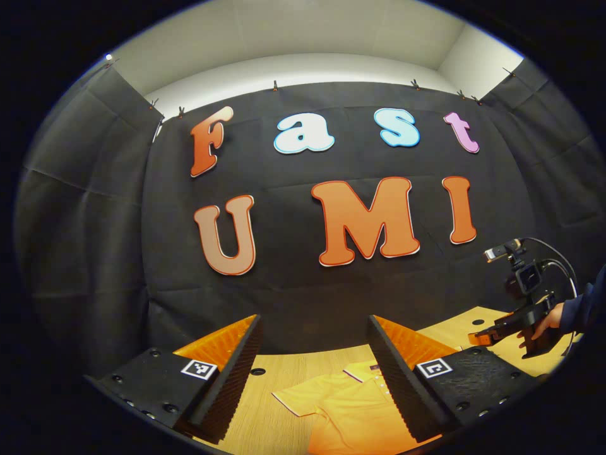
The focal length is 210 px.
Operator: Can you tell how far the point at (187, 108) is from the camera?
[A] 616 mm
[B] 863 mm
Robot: B
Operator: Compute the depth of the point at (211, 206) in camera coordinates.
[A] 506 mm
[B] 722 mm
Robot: B
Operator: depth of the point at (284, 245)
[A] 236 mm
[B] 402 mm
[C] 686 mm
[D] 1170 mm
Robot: C
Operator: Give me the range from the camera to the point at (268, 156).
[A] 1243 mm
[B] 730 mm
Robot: B
